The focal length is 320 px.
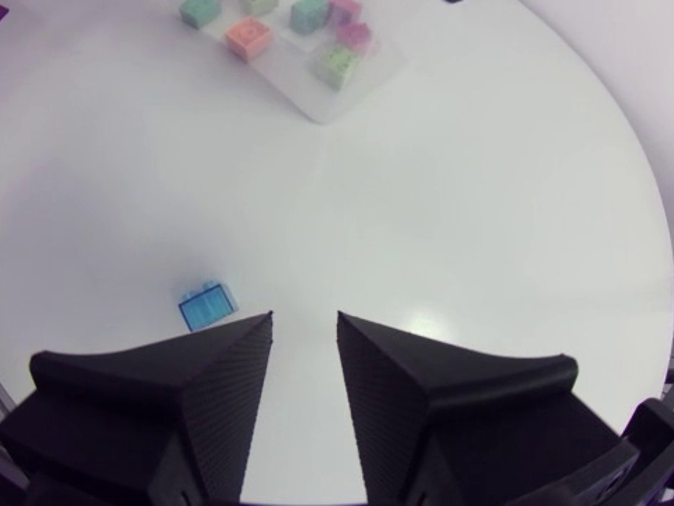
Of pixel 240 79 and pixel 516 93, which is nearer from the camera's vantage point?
pixel 240 79

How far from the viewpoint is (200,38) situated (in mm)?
240

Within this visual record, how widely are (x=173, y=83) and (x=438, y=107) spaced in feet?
0.819

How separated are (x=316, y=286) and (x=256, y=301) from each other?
0.146 ft

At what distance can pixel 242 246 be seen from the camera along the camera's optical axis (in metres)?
0.223

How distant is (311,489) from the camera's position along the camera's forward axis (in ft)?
0.670

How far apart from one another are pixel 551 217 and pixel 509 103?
0.136m

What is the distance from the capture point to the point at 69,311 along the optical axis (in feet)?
0.612

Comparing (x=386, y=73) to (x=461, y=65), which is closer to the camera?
(x=386, y=73)

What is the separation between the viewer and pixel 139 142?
0.711 feet

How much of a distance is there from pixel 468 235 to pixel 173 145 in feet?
0.845

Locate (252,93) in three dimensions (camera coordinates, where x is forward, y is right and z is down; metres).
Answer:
(0.241, -0.071, -0.136)

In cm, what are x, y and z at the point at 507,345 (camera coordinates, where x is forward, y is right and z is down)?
(25.4, 15.7, 8.5)

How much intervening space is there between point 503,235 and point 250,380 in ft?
0.859

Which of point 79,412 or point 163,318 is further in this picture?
point 163,318

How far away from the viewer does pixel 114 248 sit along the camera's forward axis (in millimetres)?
202

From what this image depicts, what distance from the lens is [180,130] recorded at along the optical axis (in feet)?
0.738

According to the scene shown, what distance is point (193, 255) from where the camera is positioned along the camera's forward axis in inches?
8.45

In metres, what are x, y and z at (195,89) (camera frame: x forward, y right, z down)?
(0.232, -0.121, -0.143)

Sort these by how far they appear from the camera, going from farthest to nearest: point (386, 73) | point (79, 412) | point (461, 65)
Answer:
point (461, 65) > point (386, 73) > point (79, 412)

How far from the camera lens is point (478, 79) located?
0.295 meters

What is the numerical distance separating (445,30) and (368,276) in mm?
311

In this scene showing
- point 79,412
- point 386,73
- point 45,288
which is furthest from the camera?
point 386,73
